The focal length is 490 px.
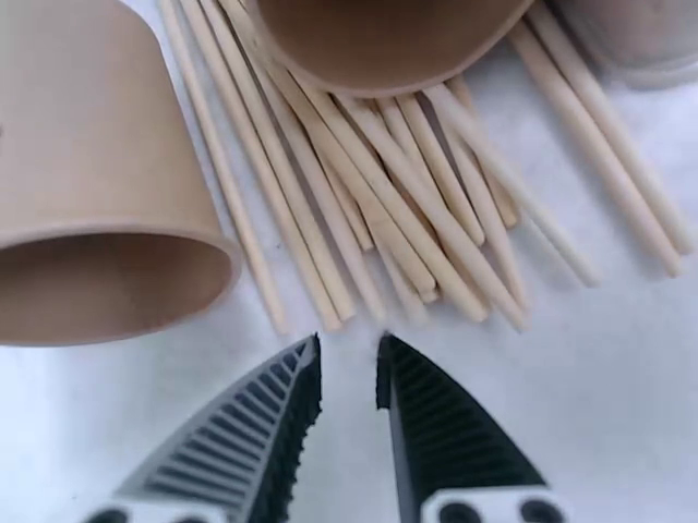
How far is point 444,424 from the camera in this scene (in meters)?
0.096

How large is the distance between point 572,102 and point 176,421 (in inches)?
6.06

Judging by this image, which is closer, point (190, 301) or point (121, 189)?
point (121, 189)

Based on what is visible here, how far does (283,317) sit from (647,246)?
10.4cm

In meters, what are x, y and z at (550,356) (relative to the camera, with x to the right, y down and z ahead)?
(0.054, 0.025, 0.133)

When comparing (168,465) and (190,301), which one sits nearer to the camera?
(168,465)

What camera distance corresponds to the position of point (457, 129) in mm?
142

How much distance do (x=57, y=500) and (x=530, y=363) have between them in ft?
0.549

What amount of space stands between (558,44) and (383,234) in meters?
0.071

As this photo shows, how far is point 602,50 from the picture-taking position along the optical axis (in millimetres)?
134

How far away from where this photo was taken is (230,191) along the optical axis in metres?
0.165

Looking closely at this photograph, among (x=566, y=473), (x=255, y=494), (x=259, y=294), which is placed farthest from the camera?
(x=259, y=294)

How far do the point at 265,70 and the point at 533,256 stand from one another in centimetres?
10.6

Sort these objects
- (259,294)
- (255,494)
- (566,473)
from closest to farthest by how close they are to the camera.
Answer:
(255,494) < (566,473) < (259,294)

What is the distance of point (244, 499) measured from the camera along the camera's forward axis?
79mm

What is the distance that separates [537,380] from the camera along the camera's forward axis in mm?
133

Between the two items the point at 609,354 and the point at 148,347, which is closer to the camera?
the point at 609,354

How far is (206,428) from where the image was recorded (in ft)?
0.314

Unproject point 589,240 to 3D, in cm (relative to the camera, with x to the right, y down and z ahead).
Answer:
(6.5, -0.6, 13.4)

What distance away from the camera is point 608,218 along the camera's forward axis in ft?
0.436

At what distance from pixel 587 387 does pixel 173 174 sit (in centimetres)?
11.6

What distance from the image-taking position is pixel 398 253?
0.144 m

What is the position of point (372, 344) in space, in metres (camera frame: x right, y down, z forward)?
(0.007, 0.025, 0.148)
